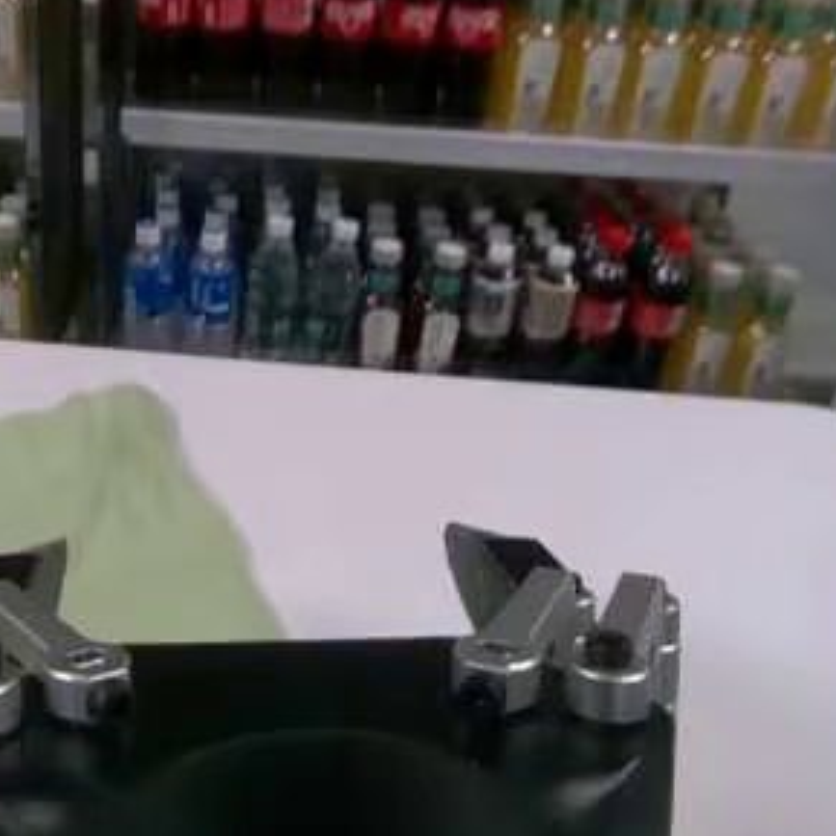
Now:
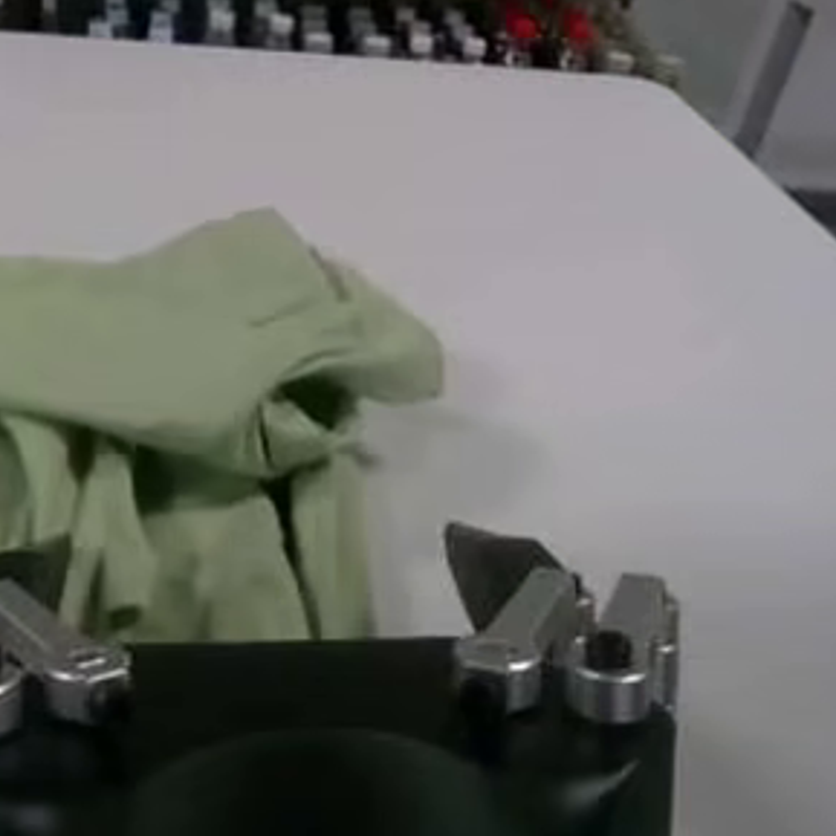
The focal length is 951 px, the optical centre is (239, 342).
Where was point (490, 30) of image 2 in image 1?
[576, 233]
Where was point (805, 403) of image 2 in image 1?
out of view
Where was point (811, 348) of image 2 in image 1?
out of view
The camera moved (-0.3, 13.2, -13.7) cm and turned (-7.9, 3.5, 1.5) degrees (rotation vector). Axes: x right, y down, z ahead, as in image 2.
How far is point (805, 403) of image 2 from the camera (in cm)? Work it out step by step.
In image 1: out of view, so can't triangulate
Estimated depth ≈ 33.6 cm
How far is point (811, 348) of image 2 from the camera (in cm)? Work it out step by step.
In image 1: out of view, so can't triangulate
Estimated depth ≈ 36.8 cm
